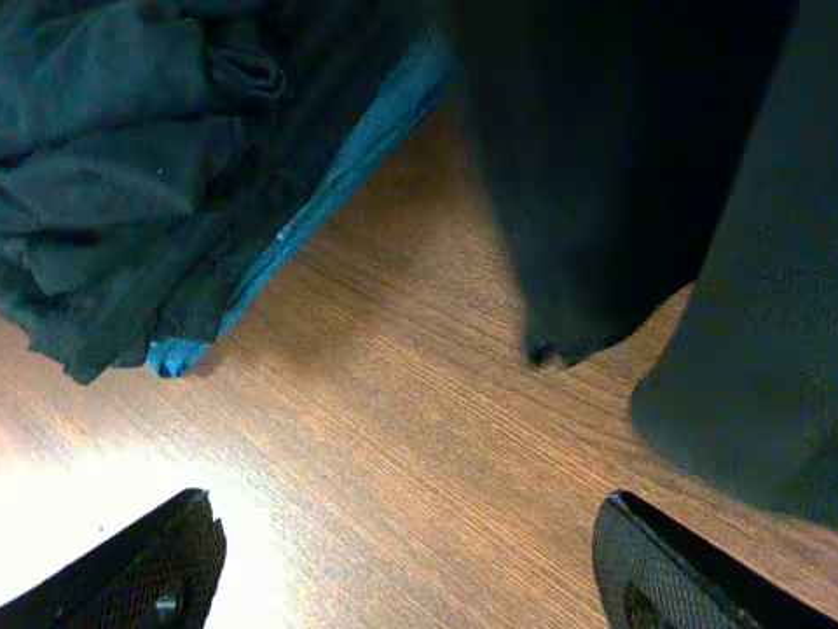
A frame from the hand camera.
<question>What left/right and up/down correction puts the cloth at 414,84 dead ahead of the jaws, in inches? Positive means right and down.</question>
<answer>(0.2, -2.1)</answer>
<question>Hey, is the black garment at 119,130 within 20 inches of your fingertips right now? Yes or no?</question>
<answer>yes</answer>
<question>fingertips to the cloth at 414,84, forward component along the tool axis only, in inches?</question>
<answer>12.1</answer>
